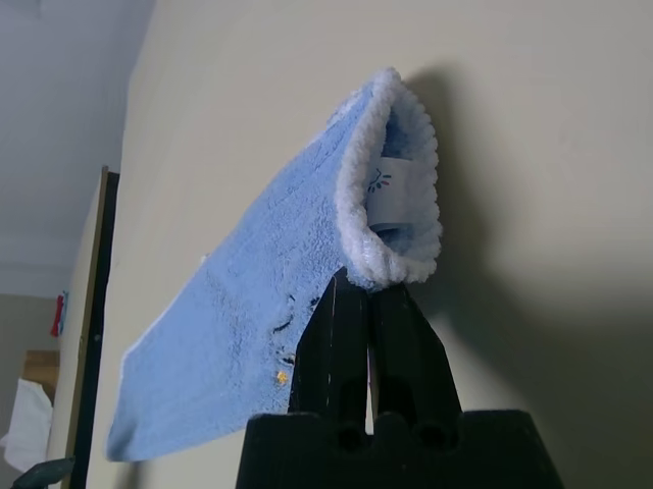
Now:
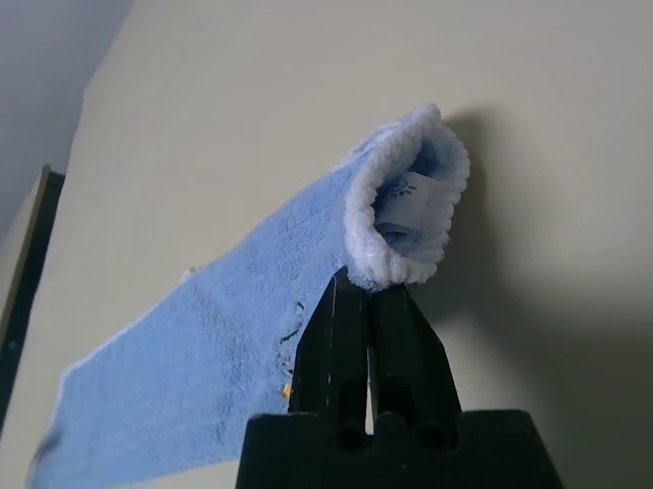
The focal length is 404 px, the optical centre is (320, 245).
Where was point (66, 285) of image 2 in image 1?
[131, 269]
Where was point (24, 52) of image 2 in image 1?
[70, 58]
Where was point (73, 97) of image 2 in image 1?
[119, 95]
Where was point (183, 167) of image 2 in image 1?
[224, 118]
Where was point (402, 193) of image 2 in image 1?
moved
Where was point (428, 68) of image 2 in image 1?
out of view
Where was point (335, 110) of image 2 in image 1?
out of view
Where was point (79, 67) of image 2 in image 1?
[119, 64]
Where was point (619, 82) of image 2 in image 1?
out of view
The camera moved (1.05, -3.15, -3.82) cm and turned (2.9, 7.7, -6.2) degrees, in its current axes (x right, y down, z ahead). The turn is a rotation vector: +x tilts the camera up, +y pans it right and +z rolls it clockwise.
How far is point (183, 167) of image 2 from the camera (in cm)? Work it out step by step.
Match in image 1: (224, 118)
Lens distortion: small
Corrected for the turn = (224, 118) rotated by (-2.9, -7.7, 6.2) degrees = (180, 123)
Parallax in y = 123 - 167 = -44 px
Pixels from centre = 123 - 245 = -122 px
Depth = (focal length · move down - pixels from centre · move ahead) / parallax = (404 · (-3.15) - (-122) · (-3.82)) / (-44) = (-1272.6 - 466.04) / (-44) = -1738.64 / (-44) = 39.5 cm
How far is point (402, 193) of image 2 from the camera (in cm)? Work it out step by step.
Match in image 1: it moved, so can't triangulate
Depth ≈ 13.1 cm
